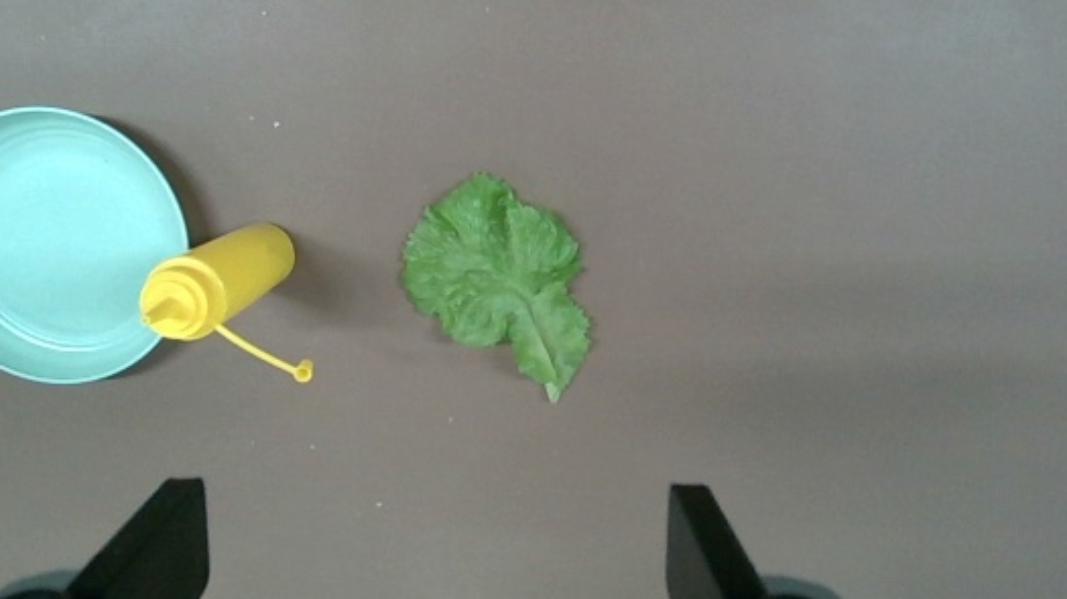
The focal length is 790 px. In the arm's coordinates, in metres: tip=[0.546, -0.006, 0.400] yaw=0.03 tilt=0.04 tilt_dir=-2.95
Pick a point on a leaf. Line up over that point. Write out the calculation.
Leaf: pixel (488, 262)
Going straight down, the gripper lands at: (498, 233)
Error right in the picture ≈ -0.007 m
Error up in the picture ≈ -0.021 m
Picture right, in the arm's axes = (cos(yaw), sin(yaw)) = (cos(0.03), sin(0.03)) = (1.000, 0.030)
Picture up, in the arm's axes = (-sin(yaw), cos(yaw)) = (-0.030, 1.000)
Move = error right × picture right + error up × picture up = -0.007 × (1.000, 0.030) + (-0.021) × (-0.030, 1.000) = (-0.006, -0.021) m
Target = tip + move = (0.546, -0.006) + (-0.006, -0.021) = (0.540, -0.027) m
Distance to move = √((-0.006)² + (-0.021)²) = 0.022 m
Already lined up (within 0.02 m)? 0.022 ≥ 0.02, so no
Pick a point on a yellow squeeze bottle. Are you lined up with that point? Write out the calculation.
Yellow squeeze bottle: pixel (204, 285)
Going straight down, the gripper lands at: (498, 233)
Error right in the picture ≈ -0.152 m
Error up in the picture ≈ -0.006 m
Picture right, in the arm's axes = (cos(yaw), sin(yaw)) = (cos(0.03), sin(0.03)) = (1.000, 0.030)
Picture up, in the arm's axes = (-sin(yaw), cos(yaw)) = (-0.030, 1.000)
Move = error right × picture right + error up × picture up = -0.152 × (1.000, 0.030) + (-0.006) × (-0.030, 1.000) = (-0.152, -0.011) m
Target = tip + move = (0.546, -0.006) + (-0.152, -0.011) = (0.394, -0.017) m
Distance to move = √((-0.152)² + (-0.011)²) = 0.152 m
Lined up (within 0.02 m)? 0.152 ≥ 0.02, so no
